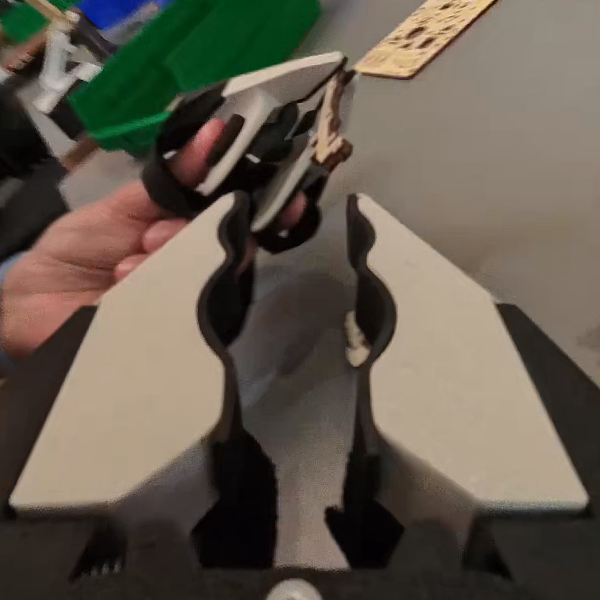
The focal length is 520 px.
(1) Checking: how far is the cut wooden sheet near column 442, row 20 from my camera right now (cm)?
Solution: 46.1 centimetres
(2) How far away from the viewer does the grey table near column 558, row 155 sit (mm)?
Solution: 290 millimetres
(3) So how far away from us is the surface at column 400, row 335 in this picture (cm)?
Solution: 8.8 centimetres
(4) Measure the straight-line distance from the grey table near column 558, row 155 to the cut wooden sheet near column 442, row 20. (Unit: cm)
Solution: 24.6 centimetres
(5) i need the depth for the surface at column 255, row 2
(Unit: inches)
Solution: 22.2 inches
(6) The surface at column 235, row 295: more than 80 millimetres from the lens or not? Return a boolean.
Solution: true
